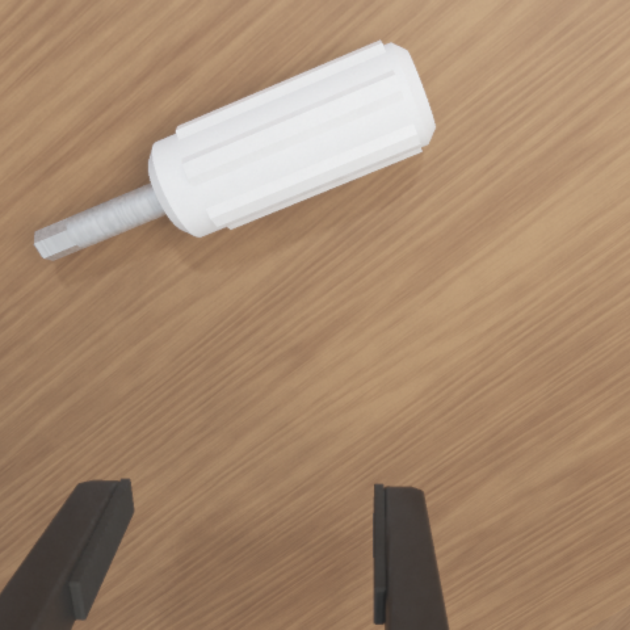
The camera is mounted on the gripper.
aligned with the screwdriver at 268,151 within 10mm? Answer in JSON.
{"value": false}

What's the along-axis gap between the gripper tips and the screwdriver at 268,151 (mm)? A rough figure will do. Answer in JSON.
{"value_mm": 79}

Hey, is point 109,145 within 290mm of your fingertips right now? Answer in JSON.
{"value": true}

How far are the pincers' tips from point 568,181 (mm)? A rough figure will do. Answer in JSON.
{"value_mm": 133}

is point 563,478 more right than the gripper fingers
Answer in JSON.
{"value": true}

